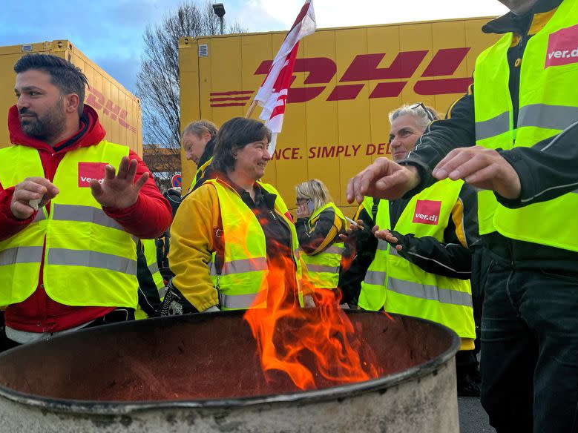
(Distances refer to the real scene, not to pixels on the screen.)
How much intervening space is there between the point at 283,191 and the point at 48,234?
485 centimetres

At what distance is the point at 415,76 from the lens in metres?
6.91

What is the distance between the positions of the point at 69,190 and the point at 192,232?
2.41 feet

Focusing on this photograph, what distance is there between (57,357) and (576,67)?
6.25 ft

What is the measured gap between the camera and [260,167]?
10.7ft

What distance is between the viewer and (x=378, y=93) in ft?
22.8

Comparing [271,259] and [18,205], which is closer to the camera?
[18,205]

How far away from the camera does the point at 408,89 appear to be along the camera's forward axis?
693cm

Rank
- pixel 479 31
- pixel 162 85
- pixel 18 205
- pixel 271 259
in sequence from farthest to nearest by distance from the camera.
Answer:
pixel 162 85 → pixel 479 31 → pixel 271 259 → pixel 18 205

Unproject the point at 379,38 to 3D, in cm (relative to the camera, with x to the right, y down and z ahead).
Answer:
(128, -251, 691)

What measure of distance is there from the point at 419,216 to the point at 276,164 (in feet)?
13.4

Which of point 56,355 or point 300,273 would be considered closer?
point 56,355

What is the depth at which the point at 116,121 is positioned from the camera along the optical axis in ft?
29.3

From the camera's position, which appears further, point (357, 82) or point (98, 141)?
point (357, 82)

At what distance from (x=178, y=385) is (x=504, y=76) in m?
1.70

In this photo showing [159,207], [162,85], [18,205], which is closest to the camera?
[18,205]

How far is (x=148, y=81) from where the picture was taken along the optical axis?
21399mm

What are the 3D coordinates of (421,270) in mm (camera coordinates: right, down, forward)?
(834, 344, 3096)

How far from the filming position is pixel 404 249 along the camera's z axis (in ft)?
9.67

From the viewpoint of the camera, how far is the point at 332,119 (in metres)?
6.99

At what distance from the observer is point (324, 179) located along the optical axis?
6932 mm

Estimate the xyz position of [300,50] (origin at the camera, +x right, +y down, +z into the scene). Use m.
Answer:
(0.16, -2.38, 7.01)

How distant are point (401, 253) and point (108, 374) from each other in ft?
6.00
